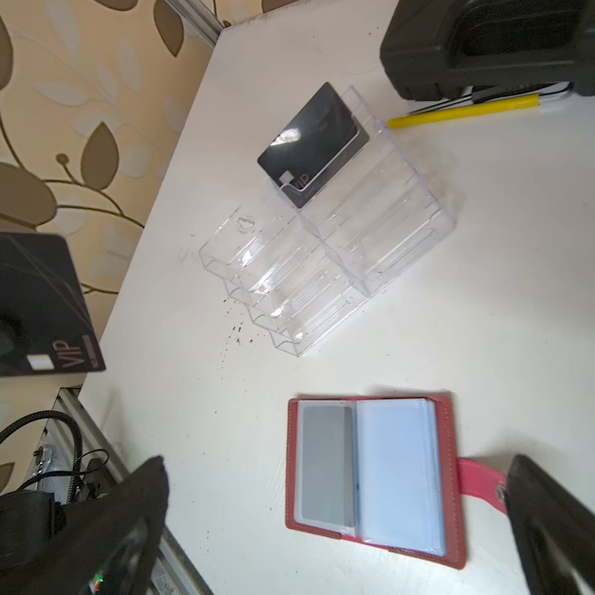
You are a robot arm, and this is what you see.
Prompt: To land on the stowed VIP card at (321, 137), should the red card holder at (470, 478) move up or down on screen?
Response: up

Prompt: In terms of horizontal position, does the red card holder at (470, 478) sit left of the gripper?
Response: no

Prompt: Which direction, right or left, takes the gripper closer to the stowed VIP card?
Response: left

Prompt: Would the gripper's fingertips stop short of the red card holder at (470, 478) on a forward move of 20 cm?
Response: no

